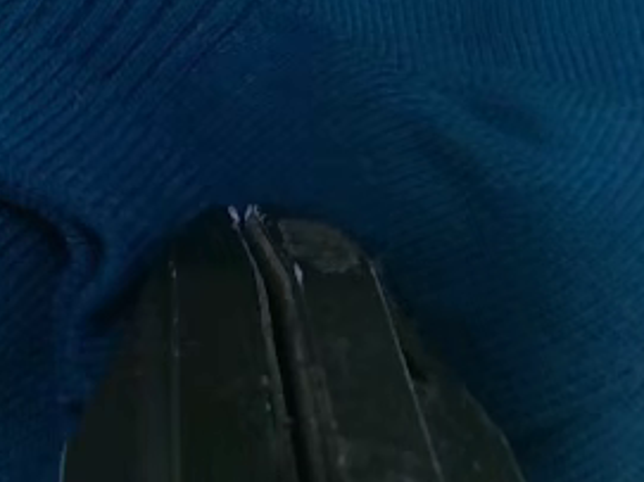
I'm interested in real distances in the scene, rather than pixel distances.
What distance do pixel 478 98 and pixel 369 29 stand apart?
0.01 m

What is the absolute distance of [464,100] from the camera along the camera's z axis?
0.10m

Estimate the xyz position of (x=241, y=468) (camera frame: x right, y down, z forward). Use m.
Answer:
(-0.005, 0.014, 0.061)

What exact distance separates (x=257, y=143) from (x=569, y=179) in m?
0.03

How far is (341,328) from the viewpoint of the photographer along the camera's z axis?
2.78 inches

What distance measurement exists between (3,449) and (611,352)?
0.186ft

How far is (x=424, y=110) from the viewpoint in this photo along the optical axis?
9.8 cm

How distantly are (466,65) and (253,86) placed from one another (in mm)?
23

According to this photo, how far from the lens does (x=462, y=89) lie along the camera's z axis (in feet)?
0.33

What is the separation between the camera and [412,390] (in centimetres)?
6.9

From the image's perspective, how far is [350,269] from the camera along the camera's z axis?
0.08m

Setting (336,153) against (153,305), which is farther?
(336,153)

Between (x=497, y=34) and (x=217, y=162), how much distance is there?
3.4 centimetres

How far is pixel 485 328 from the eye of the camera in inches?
3.57

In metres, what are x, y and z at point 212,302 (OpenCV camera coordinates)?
(-0.009, 0.005, 0.073)

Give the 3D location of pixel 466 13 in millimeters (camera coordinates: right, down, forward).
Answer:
(16, -25, 105)

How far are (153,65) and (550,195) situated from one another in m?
0.04

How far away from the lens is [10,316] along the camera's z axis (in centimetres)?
8.8

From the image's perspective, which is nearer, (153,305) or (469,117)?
(153,305)

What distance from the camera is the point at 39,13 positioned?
0.09 meters
